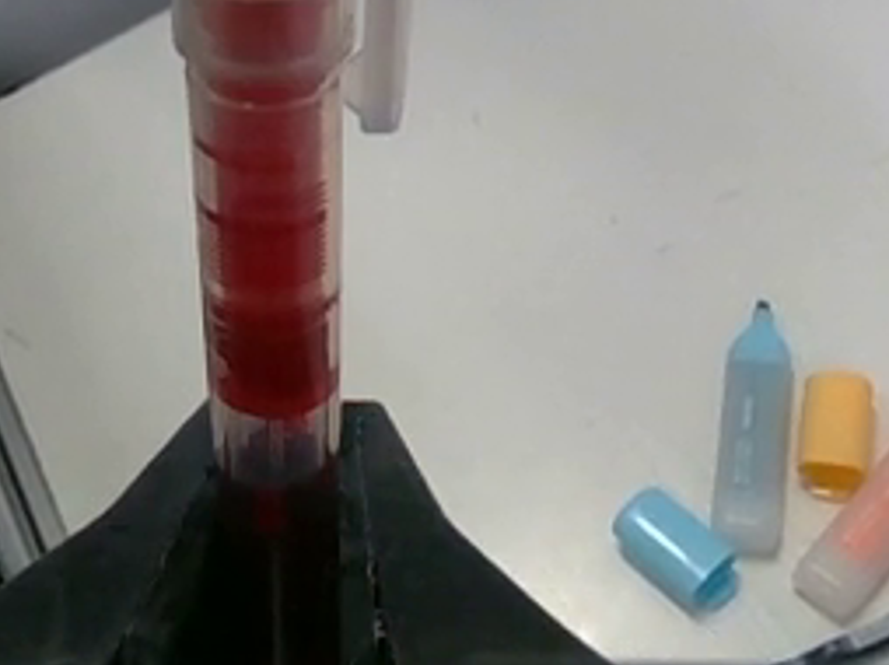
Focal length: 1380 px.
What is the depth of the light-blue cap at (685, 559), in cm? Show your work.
Physical size ≈ 4.7 cm
Endpoints: (628, 502), (727, 601)
Apparent size = √((727 − 628)² + (601 − 502)²) = 140 px
Depth = focal length × physical size / apparent size = 1380 × 4.7 / 140 = 46.3 cm
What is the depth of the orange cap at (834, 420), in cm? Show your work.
Physical size ≈ 4.8 cm
Endpoints: (834, 369), (834, 502)
Apparent size = 502 − 369 = 133 px
Depth = focal length × physical size / apparent size = 1380 × 4.8 / 133 = 49.8 cm
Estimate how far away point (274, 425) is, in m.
0.104
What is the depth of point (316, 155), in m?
0.091
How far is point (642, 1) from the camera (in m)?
0.658
